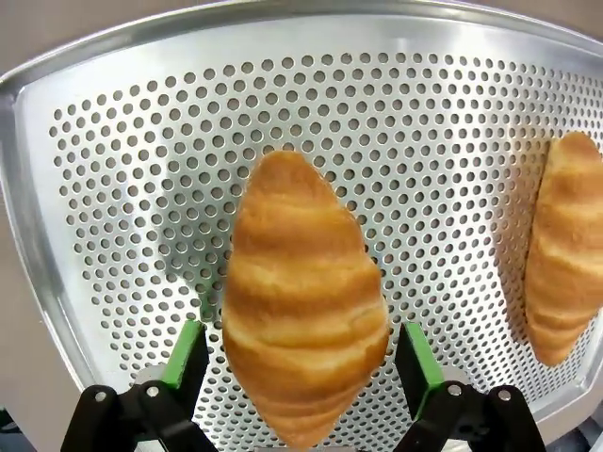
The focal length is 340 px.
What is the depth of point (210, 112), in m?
0.13
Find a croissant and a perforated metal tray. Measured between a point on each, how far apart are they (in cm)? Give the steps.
Croissant: pixel (306, 330), depth ≈ 11.2 cm
Perforated metal tray: pixel (426, 105), depth ≈ 13.9 cm
Offset across the image ≈ 10.4 cm
Depth offset = 13.9 - 11.2 = 2.7 cm
Distance = sqrt(offset across the image^2 + depth offset^2) = sqrt(10.4^2 + 2.7^2) = 10.7 cm
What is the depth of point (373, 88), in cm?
13.4
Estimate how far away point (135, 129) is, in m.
0.13
